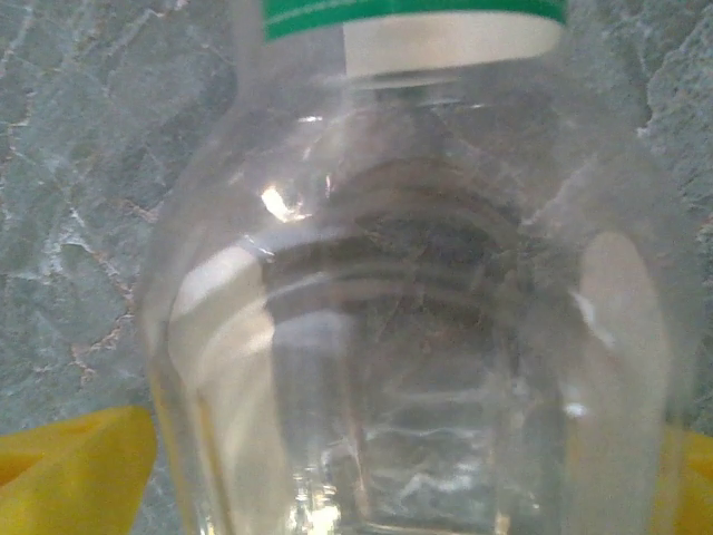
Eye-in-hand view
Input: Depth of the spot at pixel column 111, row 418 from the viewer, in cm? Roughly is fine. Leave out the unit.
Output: 8
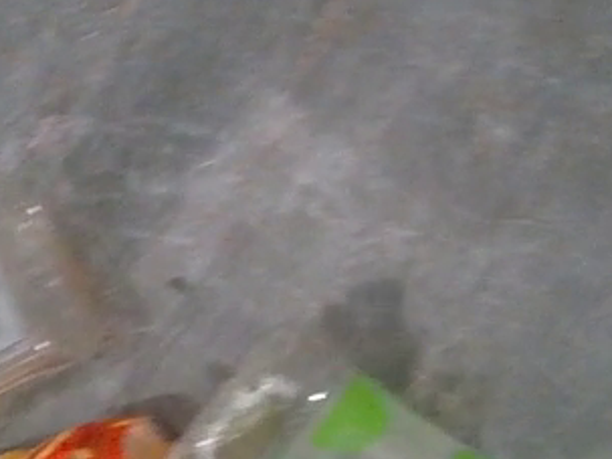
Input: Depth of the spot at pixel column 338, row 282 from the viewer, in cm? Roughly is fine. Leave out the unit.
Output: 24
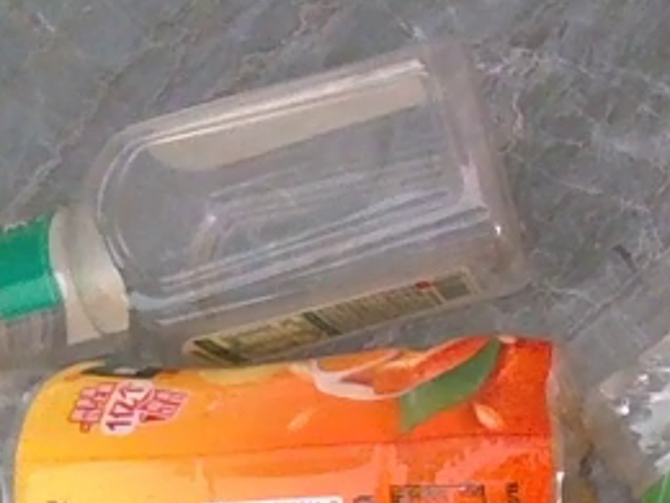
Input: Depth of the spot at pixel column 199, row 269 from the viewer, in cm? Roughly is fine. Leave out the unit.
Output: 25
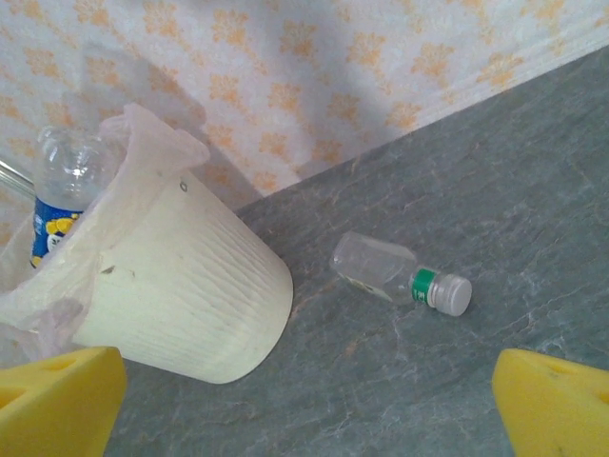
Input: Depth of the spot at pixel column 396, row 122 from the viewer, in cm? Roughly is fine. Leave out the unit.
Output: 60
